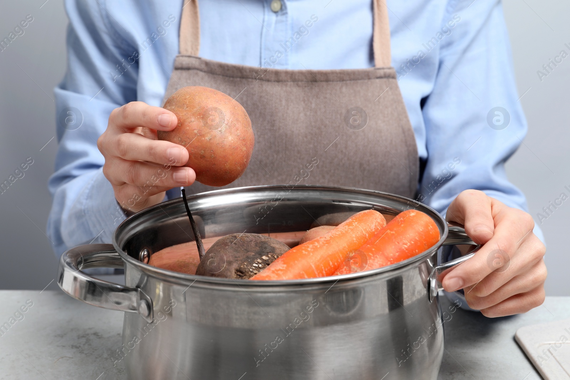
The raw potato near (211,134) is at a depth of 0.447 m.
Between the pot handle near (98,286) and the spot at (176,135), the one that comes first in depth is the pot handle near (98,286).
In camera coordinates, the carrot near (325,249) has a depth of 0.437 m.
